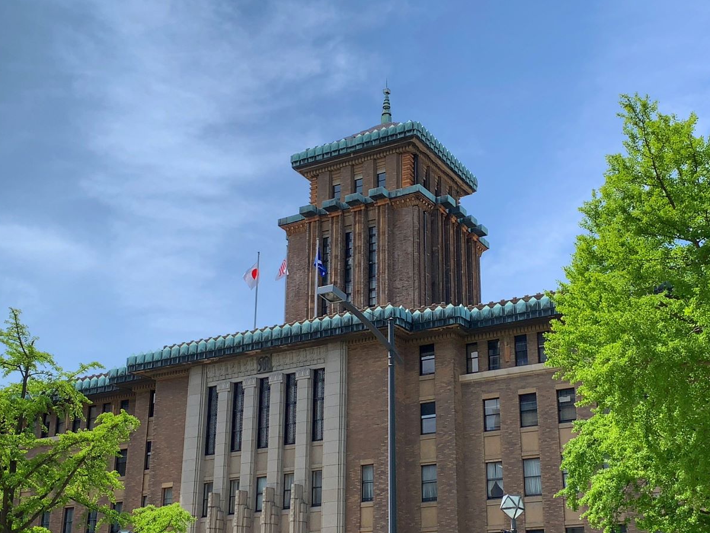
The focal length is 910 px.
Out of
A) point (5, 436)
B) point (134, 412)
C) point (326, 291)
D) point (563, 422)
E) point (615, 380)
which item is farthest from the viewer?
point (134, 412)

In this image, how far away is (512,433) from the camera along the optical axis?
46.0m

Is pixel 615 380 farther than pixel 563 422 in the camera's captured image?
No

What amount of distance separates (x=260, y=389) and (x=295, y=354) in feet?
9.59

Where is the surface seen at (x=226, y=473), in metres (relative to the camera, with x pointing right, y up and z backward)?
(-7.21, -11.60, -50.62)

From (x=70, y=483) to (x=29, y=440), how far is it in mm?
1851

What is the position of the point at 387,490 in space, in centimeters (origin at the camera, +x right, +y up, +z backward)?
(160, -1111, -4462)

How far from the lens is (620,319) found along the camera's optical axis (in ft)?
55.6

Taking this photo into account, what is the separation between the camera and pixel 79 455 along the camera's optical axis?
93.3ft

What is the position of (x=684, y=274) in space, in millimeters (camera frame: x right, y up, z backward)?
(6256, -156, -17193)

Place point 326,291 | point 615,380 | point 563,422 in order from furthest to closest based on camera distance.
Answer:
point 563,422 > point 326,291 > point 615,380

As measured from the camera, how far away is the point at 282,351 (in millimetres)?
51871

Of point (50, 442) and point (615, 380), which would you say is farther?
point (50, 442)

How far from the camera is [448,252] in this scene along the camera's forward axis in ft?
210

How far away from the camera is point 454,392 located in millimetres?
47545

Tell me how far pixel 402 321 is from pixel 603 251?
30762 mm

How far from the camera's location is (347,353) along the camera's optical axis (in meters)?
49.9

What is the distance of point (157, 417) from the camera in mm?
54977

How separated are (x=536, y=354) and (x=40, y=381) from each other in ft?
86.8

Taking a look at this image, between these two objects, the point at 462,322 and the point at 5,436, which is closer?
the point at 5,436

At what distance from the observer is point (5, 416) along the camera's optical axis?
28272mm

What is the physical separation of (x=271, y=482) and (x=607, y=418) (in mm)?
27985

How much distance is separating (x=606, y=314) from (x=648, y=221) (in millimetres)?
2217
